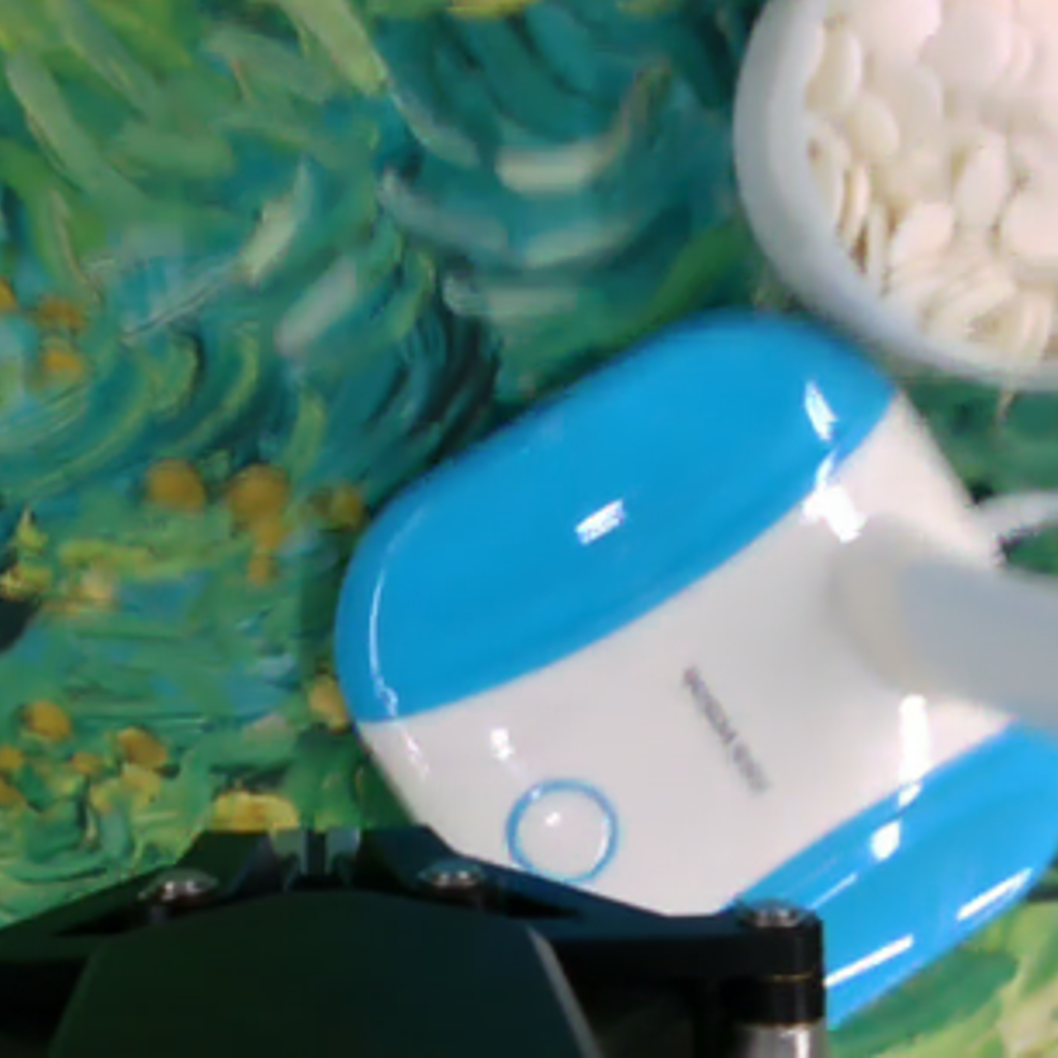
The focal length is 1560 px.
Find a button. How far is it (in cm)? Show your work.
Pixel: (565, 831)
Opposite edges: (509, 833), (617, 833)
Span in the image = 617 - 509 = 108 px
True span: about 2.6 cm
Distance = focal length * true span / span in the image = 1560 * 2.6 / 108 = 37.6 cm
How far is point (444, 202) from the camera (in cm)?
39.3
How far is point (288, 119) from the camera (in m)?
0.388
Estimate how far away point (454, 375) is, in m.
0.397
